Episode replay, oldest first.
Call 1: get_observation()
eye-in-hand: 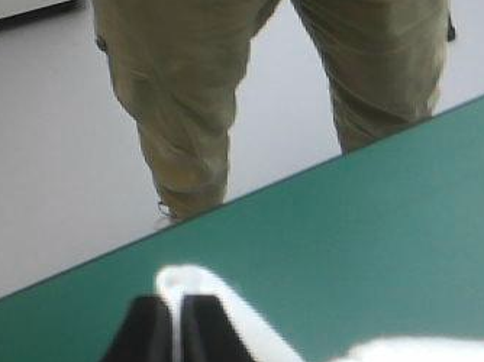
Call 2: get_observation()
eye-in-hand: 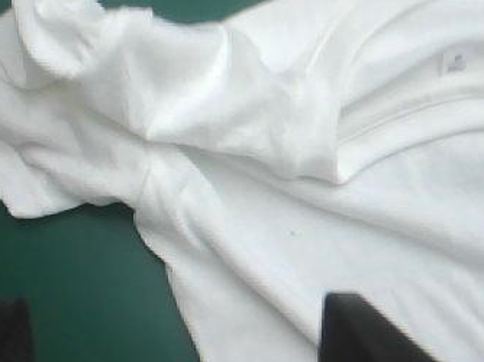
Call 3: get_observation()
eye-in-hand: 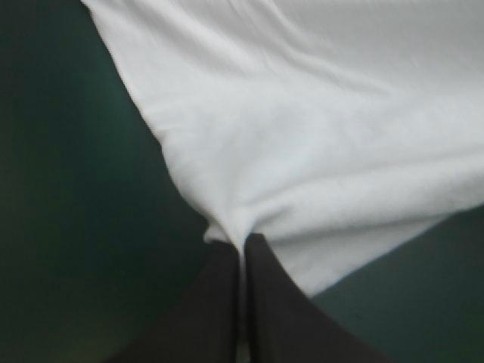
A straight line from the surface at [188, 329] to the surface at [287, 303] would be 0.02 m long.
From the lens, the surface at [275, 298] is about 0.08 m away.
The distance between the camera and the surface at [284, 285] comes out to 0.09 m.
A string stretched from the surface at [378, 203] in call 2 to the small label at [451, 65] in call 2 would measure 0.08 m.
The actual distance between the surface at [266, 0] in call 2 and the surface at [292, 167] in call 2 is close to 0.10 m.
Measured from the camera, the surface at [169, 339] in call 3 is 0.07 m away.
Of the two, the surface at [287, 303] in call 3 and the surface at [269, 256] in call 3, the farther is the surface at [269, 256] in call 3.
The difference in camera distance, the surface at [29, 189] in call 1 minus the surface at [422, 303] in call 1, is 1.17 m.
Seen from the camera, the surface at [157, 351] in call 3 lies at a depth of 0.06 m.
